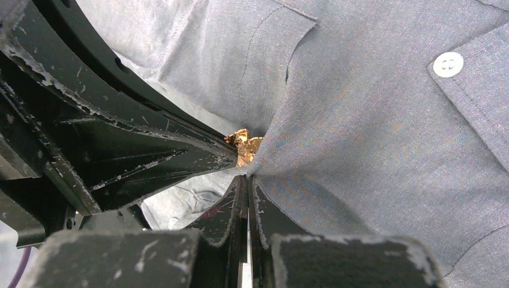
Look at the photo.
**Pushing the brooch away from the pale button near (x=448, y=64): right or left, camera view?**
left

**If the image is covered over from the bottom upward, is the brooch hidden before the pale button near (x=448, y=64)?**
yes

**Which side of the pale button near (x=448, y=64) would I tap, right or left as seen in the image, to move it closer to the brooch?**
right

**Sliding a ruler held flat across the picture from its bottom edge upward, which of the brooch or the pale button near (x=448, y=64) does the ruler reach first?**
the brooch

